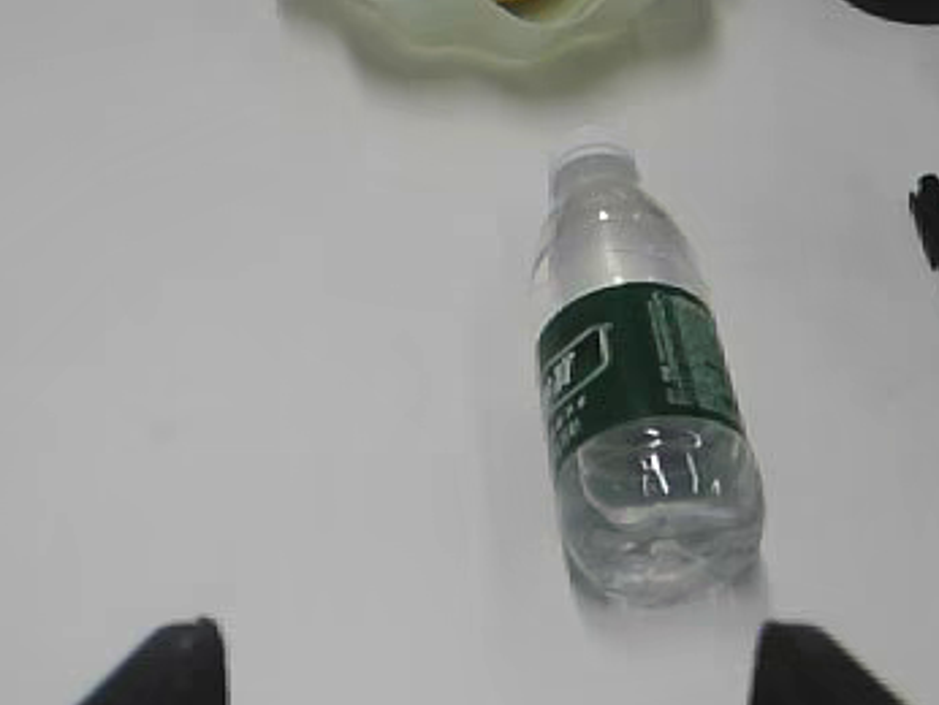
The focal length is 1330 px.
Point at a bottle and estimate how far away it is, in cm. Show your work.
Position in the image: (655, 470)
Edge pixels: (541, 380), (721, 353)
Size in pixels = sqrt((721 - 541)^2 + (380 - 353)^2) = 182 px
Physical size: about 5.5 cm
Distance = focal length * physical size / size in pixels = 1330 * 5.5 / 182 = 40.2 cm
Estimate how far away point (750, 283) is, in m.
0.494
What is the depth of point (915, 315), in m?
0.483
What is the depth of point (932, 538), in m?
0.421
